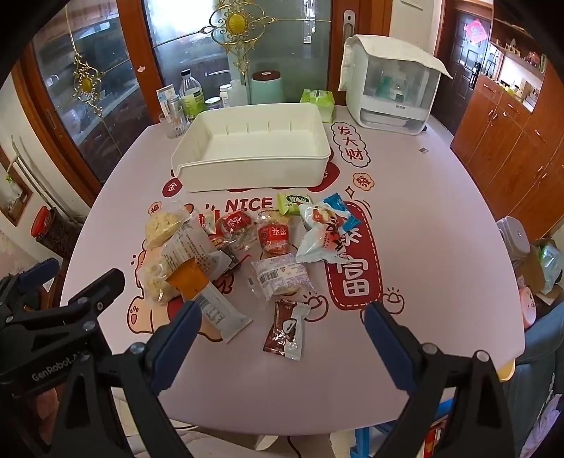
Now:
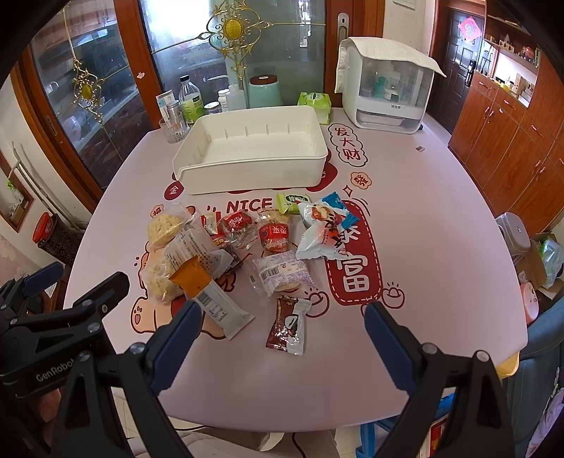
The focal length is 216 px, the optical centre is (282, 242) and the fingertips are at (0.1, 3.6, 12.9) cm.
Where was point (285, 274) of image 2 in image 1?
[284, 278]
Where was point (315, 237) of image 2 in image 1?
[316, 240]
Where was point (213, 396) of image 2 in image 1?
[210, 398]
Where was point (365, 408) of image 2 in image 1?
[363, 413]
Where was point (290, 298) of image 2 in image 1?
[289, 302]
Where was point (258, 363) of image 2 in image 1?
[255, 367]
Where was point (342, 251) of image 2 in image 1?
[343, 254]
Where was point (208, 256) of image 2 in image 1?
[206, 258]
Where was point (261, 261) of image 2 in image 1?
[260, 263]
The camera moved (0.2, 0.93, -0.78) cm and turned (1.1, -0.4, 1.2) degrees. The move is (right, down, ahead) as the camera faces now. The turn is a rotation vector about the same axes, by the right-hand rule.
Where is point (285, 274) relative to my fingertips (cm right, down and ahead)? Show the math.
Match in image 1: (284, 278)
Lens distortion: small
Corrected for the turn = (284, 278) rotated by (-1.1, 0.4, -1.2) degrees = (286, 282)
Shift in y = 282 - 274 = 8 px, too small to triangulate
Depth ≈ 29.3 cm
Right of the camera = (x - centre x) * depth / focal length = (285 - 282) * 29.3 / 216 = 0.4 cm
Down from the camera = (y - centre y) * depth / focal length = (274 - 242) * 29.3 / 216 = 4.3 cm
From the fingertips = (right, down, depth) - fingertips = (0.4, 4.3, 29.3) - (0.1, 3.6, 12.9) = (0.3, 0.7, 16.4) cm
Between the fingers? no
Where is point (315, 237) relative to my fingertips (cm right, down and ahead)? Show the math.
Match in image 1: (316, 240)
Lens distortion: small
Corrected for the turn = (316, 240) rotated by (-1.1, 0.4, -1.2) degrees = (318, 243)
Shift in y = 243 - 237 = 6 px, too small to triangulate
Depth ≈ 30.9 cm
Right of the camera = (x - centre x) * depth / focal length = (315 - 282) * 30.9 / 216 = 4.7 cm
Down from the camera = (y - centre y) * depth / focal length = (237 - 242) * 30.9 / 216 = -0.7 cm
From the fingertips = (right, down, depth) - fingertips = (4.7, -0.7, 30.9) - (0.1, 3.6, 12.9) = (4.6, -4.3, 18.0) cm
Between the fingers? no
